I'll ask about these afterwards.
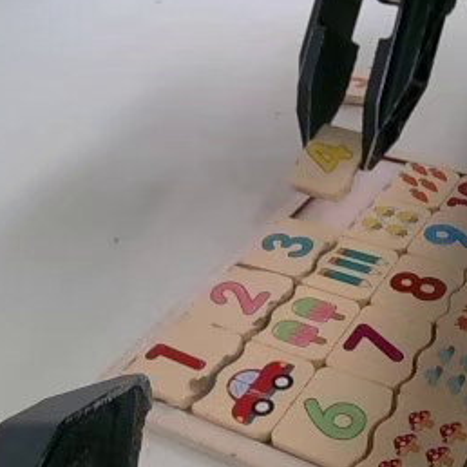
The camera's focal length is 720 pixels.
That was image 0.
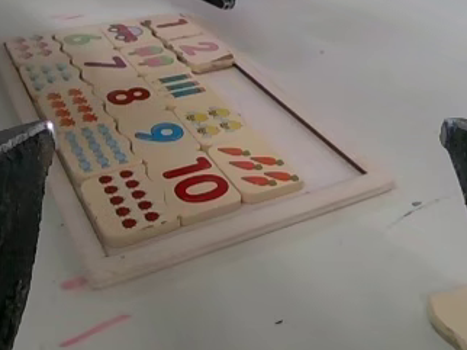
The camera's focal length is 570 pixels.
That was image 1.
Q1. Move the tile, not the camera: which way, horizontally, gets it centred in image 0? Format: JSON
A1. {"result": "left"}

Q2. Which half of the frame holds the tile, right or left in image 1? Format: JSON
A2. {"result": "left"}

